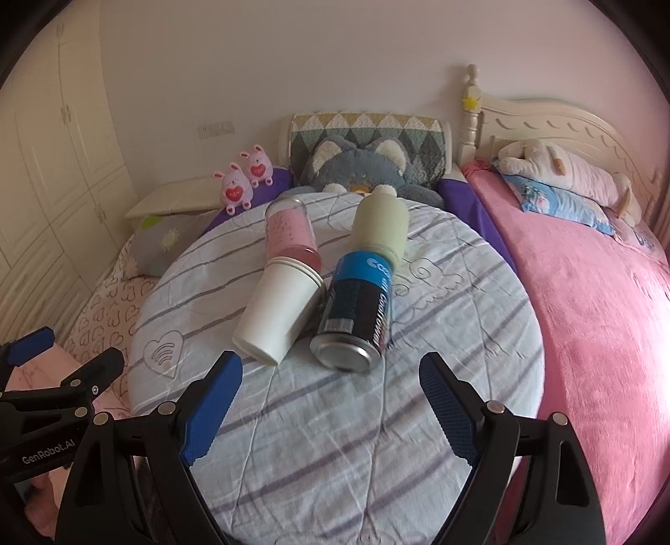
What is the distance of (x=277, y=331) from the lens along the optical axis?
0.737ft

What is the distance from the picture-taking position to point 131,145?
1232mm

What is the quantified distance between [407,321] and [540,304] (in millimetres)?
447

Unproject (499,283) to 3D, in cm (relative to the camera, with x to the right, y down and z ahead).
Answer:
(23.4, -0.6, 30.2)

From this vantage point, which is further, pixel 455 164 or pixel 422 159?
pixel 455 164

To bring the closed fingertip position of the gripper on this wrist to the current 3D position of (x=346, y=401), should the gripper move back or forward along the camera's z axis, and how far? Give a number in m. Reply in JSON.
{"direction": "forward", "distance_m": 0.088}

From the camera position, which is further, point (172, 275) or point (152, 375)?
point (172, 275)

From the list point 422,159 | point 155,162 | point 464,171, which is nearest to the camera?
point 422,159

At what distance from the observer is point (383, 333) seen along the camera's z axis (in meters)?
0.221

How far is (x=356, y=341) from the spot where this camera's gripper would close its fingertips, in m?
0.076

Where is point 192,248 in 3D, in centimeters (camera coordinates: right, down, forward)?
(-24.1, -6.8, 40.8)

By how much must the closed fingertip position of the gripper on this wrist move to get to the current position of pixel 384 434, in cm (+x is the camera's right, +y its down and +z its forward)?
(4.5, 8.7, 6.1)

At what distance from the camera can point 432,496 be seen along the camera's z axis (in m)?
0.144

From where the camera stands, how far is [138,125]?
3.685 feet

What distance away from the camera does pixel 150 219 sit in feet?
3.621

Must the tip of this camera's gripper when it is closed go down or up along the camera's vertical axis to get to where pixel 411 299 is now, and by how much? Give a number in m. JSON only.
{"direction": "up", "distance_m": 0.023}

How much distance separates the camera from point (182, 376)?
236 mm

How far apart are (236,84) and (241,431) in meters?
1.450

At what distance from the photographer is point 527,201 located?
0.714m

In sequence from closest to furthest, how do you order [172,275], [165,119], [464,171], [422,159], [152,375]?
1. [152,375]
2. [172,275]
3. [422,159]
4. [464,171]
5. [165,119]

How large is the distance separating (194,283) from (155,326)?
0.280ft

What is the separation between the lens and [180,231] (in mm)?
987

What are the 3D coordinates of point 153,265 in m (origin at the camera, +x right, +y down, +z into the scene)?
(-0.810, -0.100, 0.991)

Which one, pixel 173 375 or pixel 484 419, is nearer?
pixel 484 419

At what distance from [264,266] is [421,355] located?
23.7cm

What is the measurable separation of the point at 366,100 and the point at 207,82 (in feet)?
2.811

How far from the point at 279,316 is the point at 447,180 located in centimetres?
92.9
